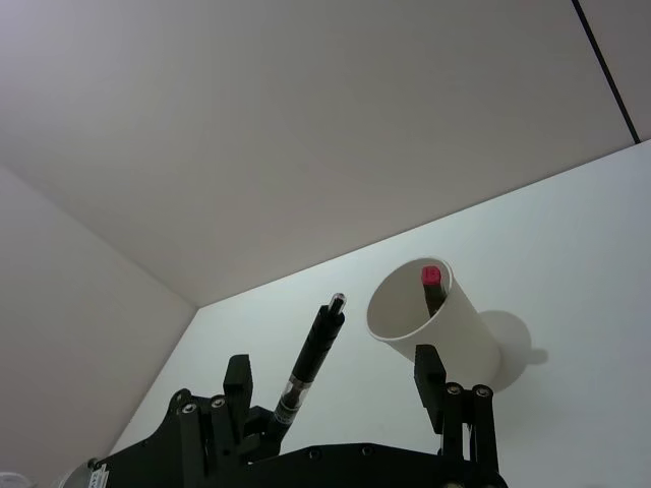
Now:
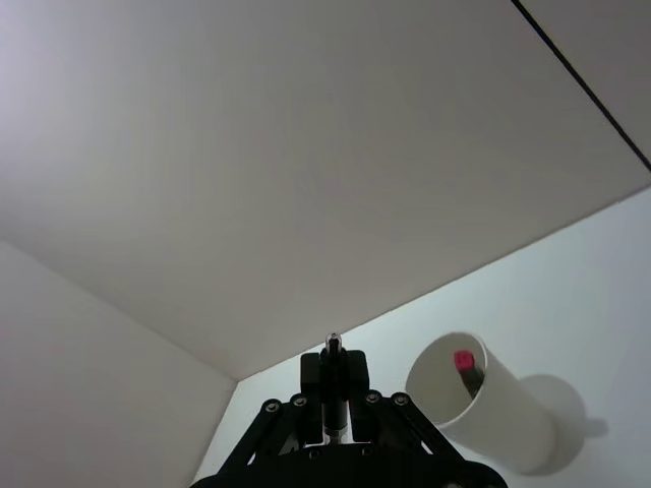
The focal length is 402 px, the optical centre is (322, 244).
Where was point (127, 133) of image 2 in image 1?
[105, 20]
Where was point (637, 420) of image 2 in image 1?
[575, 351]
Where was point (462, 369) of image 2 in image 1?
[427, 284]
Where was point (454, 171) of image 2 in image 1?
[444, 108]
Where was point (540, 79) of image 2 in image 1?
[547, 17]
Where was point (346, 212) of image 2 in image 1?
[329, 140]
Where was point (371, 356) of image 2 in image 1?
[336, 289]
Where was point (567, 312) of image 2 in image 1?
[529, 257]
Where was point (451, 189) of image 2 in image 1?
[438, 127]
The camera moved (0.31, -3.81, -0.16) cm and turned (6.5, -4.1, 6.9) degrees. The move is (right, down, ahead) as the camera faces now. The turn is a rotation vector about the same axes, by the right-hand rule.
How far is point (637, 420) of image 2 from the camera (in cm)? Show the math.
Same point in image 1: (575, 351)
Lens distortion: small
Without the rotation = (575, 351) rotated by (-6.5, 4.1, -6.9) degrees = (642, 372)
Shift in y = 372 - 420 = -48 px
Pixels from centre = 372 - 244 = 128 px
Depth = (focal length * move down - pixels from centre * move ahead) / shift = (402 * (-3.81) - 128 * (-0.16)) / (-48) = (-1531.62 - (-20.48)) / (-48) = -1511.14 / (-48) = 31.5 cm
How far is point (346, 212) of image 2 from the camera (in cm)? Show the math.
Same point in image 1: (329, 140)
Lens distortion: small
Without the rotation = (329, 140) rotated by (-6.5, 4.1, -6.9) degrees = (348, 185)
Shift in y = 185 - 212 = -27 px
Pixels from centre = 185 - 244 = -59 px
Depth = (focal length * move down - pixels from centre * move ahead) / shift = (402 * (-3.81) - (-59) * (-0.16)) / (-27) = (-1531.62 - 9.44) / (-27) = -1541.06 / (-27) = 57.1 cm
